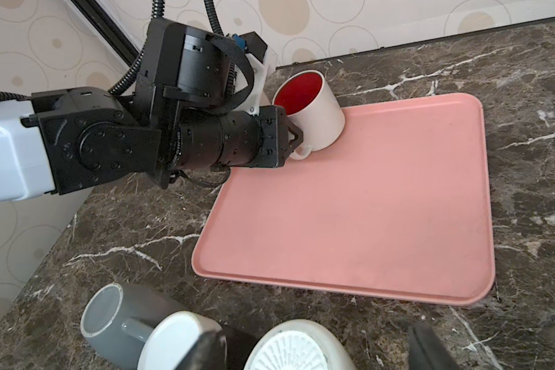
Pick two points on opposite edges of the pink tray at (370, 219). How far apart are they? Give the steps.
Real size ≈ 38.1 cm
Edges: (210, 213), (489, 197)
Size in pixels = √((489 − 210)² + (213 − 197)²) = 279 px
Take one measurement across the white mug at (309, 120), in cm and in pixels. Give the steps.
Real size ≈ 11.1 cm
Edges: (289, 78), (323, 148)
Size in pixels = √((323 − 289)² + (148 − 78)²) = 78 px
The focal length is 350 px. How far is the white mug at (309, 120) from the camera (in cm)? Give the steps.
Distance = focal length × real size ÷ size in pixels = 350 × 11.1 ÷ 78 = 49.8 cm
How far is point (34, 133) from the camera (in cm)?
23.6
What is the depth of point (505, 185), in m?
0.388
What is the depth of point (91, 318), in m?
0.367
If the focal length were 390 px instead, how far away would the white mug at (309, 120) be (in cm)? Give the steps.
Distance = focal length × real size ÷ size in pixels = 390 × 11.1 ÷ 78 = 55.5 cm
